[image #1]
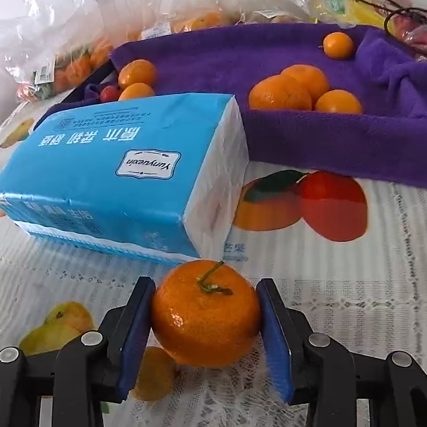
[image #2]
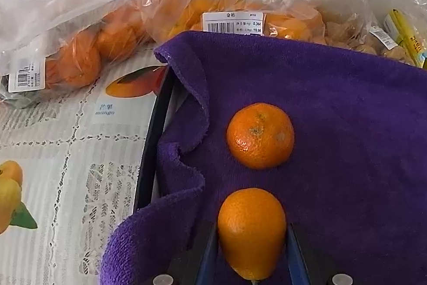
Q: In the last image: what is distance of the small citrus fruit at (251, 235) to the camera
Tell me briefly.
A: Somewhere near 4.1 inches.
